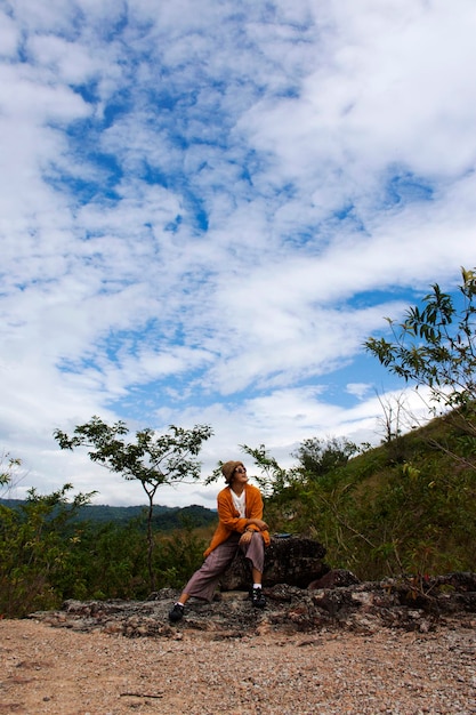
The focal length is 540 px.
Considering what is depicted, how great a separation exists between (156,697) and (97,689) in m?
0.51

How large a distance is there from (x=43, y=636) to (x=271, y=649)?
2373mm

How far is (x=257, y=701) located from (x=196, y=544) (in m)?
6.66

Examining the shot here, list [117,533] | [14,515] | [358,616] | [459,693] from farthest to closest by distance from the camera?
[117,533]
[14,515]
[358,616]
[459,693]

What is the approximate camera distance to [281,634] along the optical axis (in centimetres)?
532

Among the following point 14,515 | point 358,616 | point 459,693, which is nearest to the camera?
point 459,693

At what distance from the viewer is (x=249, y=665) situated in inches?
172

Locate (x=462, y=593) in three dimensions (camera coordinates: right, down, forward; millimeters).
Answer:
(2451, 2569, 5902)

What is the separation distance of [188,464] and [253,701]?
718cm

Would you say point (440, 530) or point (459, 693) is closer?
point (459, 693)

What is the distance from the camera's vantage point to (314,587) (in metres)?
6.51

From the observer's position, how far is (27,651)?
5.01m

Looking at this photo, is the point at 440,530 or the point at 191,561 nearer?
the point at 440,530

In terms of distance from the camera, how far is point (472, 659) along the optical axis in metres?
4.18

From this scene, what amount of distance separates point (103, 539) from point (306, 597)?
14.7 ft

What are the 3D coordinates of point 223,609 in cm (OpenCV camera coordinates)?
(-17, 284, 610)

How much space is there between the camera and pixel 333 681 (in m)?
3.91

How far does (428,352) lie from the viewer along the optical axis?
19.2 ft

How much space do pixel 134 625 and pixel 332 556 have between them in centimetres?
339

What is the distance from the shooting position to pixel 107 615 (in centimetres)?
623

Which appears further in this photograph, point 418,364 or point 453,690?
point 418,364

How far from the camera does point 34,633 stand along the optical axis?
5.62 m

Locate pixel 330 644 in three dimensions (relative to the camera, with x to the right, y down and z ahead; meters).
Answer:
(0.83, 2.57, 4.84)
